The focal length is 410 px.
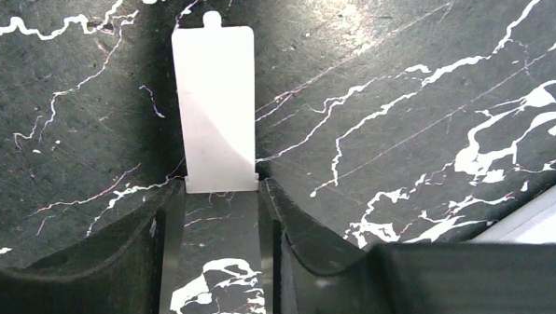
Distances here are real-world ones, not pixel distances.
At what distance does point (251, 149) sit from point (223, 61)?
33mm

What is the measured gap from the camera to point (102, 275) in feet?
0.200

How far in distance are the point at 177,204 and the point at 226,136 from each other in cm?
2.9

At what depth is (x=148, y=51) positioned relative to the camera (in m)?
0.118

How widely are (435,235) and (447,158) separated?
0.133 feet

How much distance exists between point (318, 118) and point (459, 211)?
0.077 meters

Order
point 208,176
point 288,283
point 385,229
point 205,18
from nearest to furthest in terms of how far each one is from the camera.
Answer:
point 288,283
point 205,18
point 208,176
point 385,229

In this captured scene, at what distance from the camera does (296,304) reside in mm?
63

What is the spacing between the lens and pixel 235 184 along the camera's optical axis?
0.480 feet

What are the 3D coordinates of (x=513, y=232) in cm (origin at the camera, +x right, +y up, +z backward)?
(9.2, -2.9, -16.9)

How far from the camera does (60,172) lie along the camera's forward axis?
139 mm

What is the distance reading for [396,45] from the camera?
12.7 centimetres

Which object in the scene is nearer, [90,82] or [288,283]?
[288,283]

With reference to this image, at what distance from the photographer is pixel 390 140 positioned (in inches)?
5.82

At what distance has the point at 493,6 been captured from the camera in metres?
0.124

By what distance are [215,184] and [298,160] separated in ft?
0.101

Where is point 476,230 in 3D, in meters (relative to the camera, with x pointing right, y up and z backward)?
(0.084, -0.031, -0.181)

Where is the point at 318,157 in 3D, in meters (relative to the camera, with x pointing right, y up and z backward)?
(0.014, 0.000, -0.149)

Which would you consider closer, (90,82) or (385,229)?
(90,82)

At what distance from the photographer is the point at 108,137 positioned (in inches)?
5.25

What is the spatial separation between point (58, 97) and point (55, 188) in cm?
3.9

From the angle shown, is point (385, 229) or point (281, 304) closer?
point (281, 304)

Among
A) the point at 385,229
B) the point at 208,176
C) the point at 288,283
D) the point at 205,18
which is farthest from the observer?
the point at 385,229
